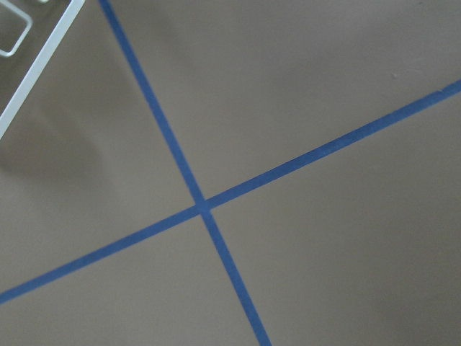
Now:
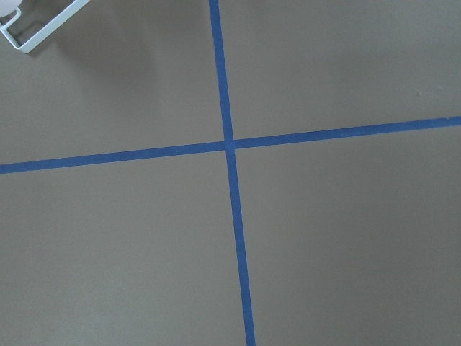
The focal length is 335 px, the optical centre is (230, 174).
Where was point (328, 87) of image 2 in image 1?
[289, 106]
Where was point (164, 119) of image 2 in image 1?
[125, 203]
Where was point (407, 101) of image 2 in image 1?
[384, 88]
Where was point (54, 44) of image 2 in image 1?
out of view
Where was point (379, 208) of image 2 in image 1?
[402, 222]
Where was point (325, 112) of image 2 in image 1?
[295, 134]
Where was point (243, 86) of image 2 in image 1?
[197, 139]
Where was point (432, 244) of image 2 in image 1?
out of view
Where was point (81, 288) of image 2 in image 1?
out of view
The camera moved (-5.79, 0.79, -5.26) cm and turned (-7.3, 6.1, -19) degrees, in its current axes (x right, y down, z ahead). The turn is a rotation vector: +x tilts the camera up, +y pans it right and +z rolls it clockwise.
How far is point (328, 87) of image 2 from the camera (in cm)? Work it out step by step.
Match in image 1: (289, 106)
Lens distortion: small
With the camera's turn undone = (289, 106) rotated by (7.3, -6.1, 19) degrees = (281, 80)
Parallax in x = 281 − 328 = -47 px
Pixels from centre = 281 − 230 = 51 px
Depth = (focal length × move right − pixels from centre × move ahead) ÷ parallax = (335 × (-5.79) − 51 × (-5.26)) ÷ (-47) = (-1939.65 − (-268.26)) ÷ (-47) = -1671.39 ÷ (-47) = 35.6 cm
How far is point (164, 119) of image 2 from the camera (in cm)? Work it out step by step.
Match in image 1: (125, 203)
Lens distortion: small
With the camera's turn undone = (125, 203) rotated by (7.3, -6.1, 19) degrees = (88, 118)
Parallax in x = 88 − 164 = -76 px
Pixels from centre = 88 − 230 = -142 px
Depth = (focal length × move right − pixels from centre × move ahead) ÷ parallax = (335 × (-5.79) − (-142) × (-5.26)) ÷ (-76) = (-1939.65 − 746.92) ÷ (-76) = -2686.57 ÷ (-76) = 35.3 cm
